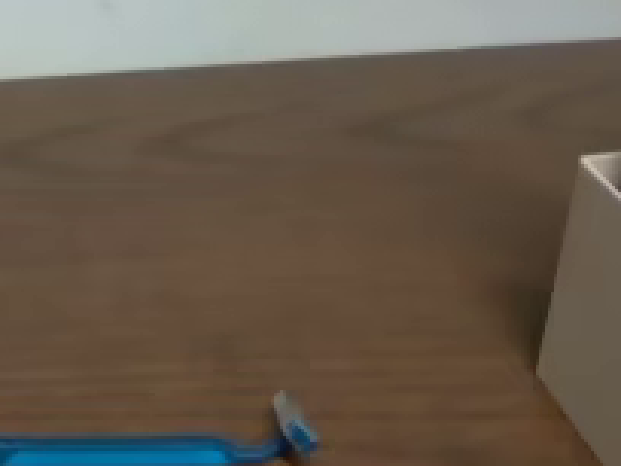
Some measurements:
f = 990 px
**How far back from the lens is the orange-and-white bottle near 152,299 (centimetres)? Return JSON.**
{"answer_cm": null}

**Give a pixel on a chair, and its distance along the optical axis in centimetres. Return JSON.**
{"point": null, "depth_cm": null}

